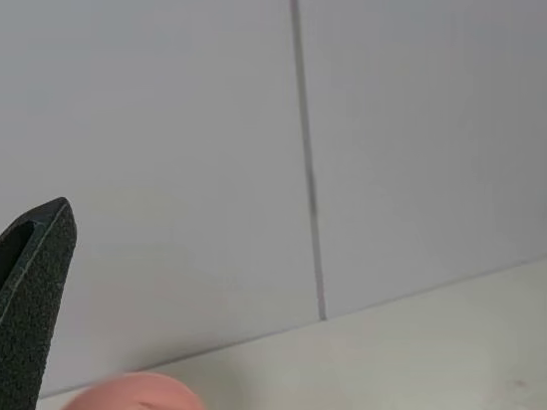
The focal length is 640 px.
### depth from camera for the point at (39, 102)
19.1 inches

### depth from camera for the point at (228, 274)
25.2 inches

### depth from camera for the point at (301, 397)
25.5 inches

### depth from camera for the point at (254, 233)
24.3 inches

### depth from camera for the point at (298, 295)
26.9 inches

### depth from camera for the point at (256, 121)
21.5 inches

